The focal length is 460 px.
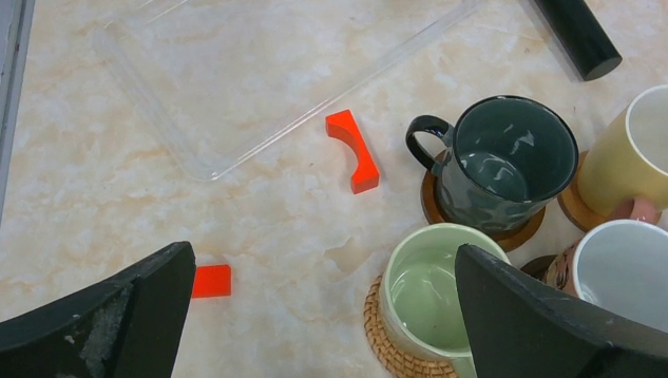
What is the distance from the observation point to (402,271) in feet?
1.21

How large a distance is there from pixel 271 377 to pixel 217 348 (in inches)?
2.01

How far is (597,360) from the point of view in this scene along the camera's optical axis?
7.2cm

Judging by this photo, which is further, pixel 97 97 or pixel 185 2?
pixel 185 2

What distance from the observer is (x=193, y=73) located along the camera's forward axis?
489mm

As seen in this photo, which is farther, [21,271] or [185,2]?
[185,2]

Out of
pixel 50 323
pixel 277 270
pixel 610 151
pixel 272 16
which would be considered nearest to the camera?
pixel 50 323

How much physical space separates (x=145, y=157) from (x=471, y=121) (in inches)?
12.18

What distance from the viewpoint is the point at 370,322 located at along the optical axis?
1.233 ft

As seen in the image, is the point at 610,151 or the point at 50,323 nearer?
the point at 50,323

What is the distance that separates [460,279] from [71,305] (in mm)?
107

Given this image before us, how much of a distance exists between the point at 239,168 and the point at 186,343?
0.17 m

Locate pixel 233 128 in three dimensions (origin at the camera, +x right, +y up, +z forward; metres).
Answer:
(-0.102, 0.061, 0.460)

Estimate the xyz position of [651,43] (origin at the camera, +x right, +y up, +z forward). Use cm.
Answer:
(33.6, 15.4, 49.0)

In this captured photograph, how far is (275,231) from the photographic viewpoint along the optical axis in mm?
415

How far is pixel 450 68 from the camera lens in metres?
0.48

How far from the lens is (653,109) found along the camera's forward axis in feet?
1.15

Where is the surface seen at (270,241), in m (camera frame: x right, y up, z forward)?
(-0.058, -0.047, 0.412)

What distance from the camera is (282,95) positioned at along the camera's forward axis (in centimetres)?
47.5

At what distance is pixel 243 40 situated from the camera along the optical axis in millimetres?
505

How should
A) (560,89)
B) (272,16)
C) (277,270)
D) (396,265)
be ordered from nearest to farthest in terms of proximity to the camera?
1. (396,265)
2. (277,270)
3. (560,89)
4. (272,16)

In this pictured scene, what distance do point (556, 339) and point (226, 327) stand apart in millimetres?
338

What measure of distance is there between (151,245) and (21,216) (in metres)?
0.14
